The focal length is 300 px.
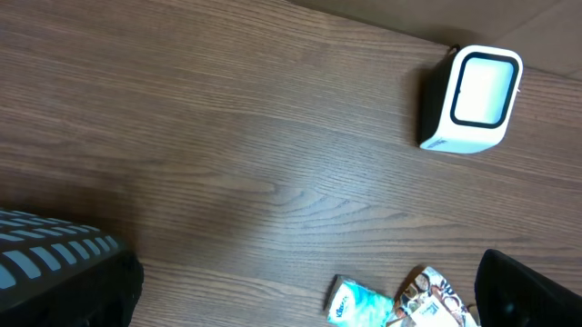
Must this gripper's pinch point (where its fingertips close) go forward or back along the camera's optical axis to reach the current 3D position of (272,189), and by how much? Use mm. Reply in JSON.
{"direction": "forward", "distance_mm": 294}

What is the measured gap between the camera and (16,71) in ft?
1.21

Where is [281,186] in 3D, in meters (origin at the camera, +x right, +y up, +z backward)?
(-0.015, -0.030, -0.391)

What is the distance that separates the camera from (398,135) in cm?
41.5

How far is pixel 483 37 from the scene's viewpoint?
1.334 feet

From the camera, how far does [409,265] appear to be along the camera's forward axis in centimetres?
40.0

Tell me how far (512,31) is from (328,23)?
242 millimetres

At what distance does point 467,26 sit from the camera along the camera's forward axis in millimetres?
391

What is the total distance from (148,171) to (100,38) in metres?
0.19

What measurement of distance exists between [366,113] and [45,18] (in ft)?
1.45

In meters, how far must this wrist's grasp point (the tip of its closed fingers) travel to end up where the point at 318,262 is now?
0.31

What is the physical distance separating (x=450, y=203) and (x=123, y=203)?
438 mm

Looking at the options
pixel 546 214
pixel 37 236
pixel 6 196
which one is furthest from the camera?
pixel 546 214

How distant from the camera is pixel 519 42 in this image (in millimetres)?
401

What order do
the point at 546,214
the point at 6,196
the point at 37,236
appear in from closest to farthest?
the point at 37,236 < the point at 6,196 < the point at 546,214

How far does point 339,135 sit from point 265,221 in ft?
0.50

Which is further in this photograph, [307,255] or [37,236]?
[307,255]

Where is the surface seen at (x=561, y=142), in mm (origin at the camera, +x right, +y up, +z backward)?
(406, 33, -441)

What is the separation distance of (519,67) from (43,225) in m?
0.54

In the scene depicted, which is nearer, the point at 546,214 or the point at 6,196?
the point at 6,196

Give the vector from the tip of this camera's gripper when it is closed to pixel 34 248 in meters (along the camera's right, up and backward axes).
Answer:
(-0.189, -0.028, -0.120)

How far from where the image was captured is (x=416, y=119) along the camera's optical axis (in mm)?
420

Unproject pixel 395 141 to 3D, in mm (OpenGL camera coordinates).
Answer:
(144, 32, -413)

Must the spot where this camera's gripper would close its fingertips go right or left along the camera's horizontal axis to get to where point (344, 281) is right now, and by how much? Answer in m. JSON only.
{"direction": "right", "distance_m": 0.066}

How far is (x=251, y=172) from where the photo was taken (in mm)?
389

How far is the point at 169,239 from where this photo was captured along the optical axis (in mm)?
371

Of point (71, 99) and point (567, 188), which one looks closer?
point (71, 99)
